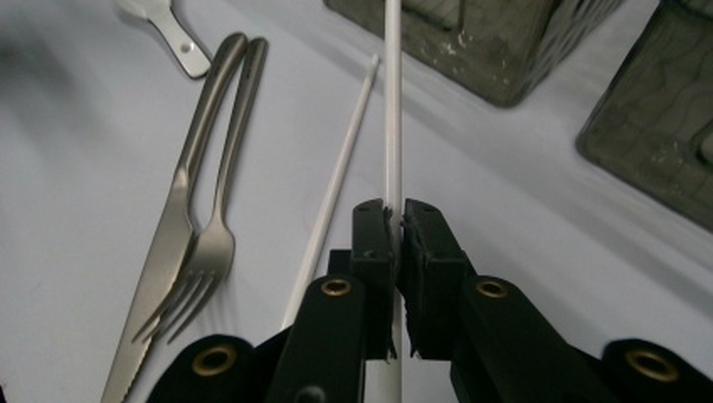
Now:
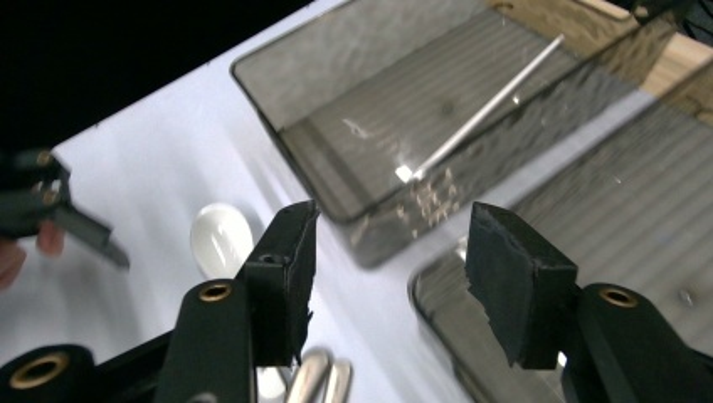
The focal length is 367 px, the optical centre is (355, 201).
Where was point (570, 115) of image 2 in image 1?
out of view
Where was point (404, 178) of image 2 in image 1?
out of view
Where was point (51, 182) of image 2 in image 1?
out of view
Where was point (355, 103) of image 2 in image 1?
out of view
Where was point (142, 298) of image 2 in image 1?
[67, 53]
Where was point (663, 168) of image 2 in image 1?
out of view
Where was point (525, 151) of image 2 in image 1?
out of view
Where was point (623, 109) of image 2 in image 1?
out of view
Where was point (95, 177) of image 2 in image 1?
out of view
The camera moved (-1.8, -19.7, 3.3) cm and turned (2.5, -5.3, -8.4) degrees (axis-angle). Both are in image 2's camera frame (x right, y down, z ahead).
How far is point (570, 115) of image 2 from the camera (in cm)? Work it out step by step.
Same point in image 1: out of view, so can't triangulate
Depth ~ 23.4 cm
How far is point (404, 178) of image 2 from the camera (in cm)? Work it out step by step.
Same point in image 1: out of view, so can't triangulate
Depth ~ 26.6 cm
